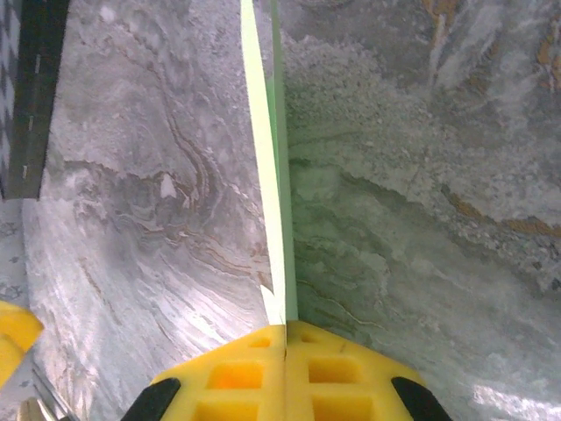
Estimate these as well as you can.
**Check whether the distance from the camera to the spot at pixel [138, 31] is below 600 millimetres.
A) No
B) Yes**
B

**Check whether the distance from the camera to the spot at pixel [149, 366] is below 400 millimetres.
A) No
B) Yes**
B

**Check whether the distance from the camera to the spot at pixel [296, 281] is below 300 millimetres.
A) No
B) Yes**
B

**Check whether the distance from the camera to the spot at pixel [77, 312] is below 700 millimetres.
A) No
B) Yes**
B

